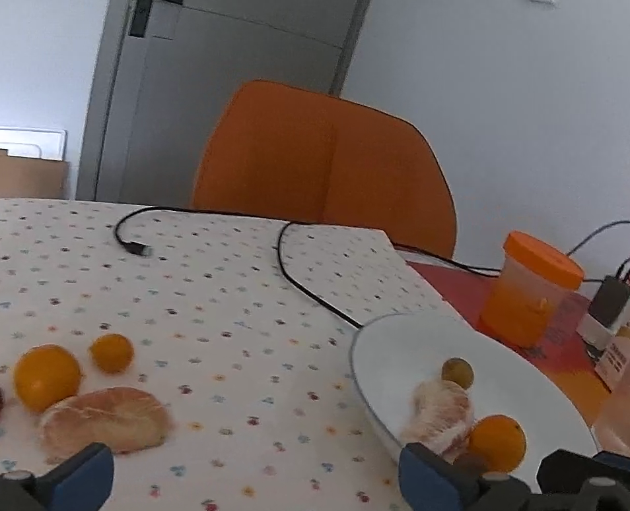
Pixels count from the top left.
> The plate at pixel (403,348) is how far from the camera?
It's about 376 mm away.
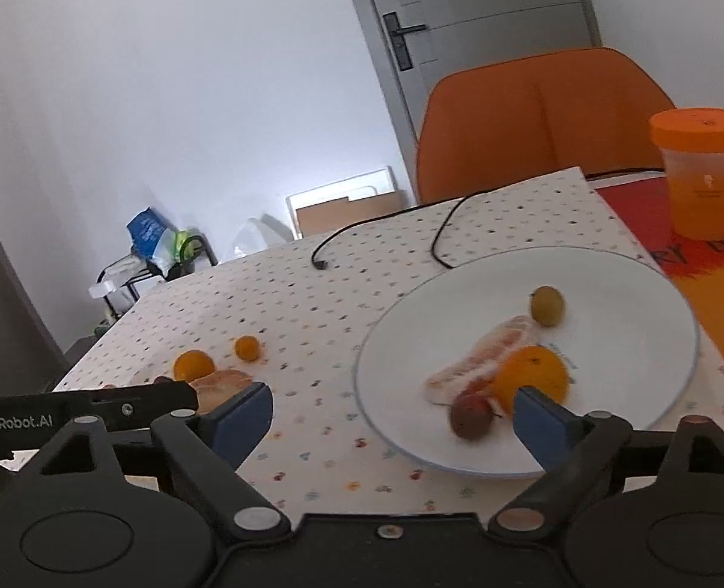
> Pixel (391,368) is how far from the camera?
It's about 285 mm away.
